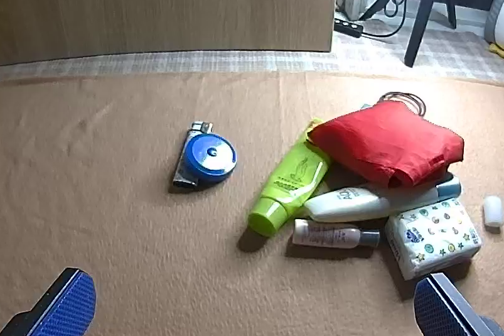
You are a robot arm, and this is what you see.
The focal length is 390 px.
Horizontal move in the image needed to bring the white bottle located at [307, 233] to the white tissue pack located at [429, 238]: right.
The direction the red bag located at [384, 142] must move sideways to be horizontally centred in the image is left.
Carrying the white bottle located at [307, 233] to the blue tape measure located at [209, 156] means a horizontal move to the left in the frame.
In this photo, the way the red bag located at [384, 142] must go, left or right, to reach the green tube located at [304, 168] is left.
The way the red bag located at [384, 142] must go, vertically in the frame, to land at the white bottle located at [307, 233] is down.
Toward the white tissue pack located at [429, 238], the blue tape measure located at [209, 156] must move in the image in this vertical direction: down.
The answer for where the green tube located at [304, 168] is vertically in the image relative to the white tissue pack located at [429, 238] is up.
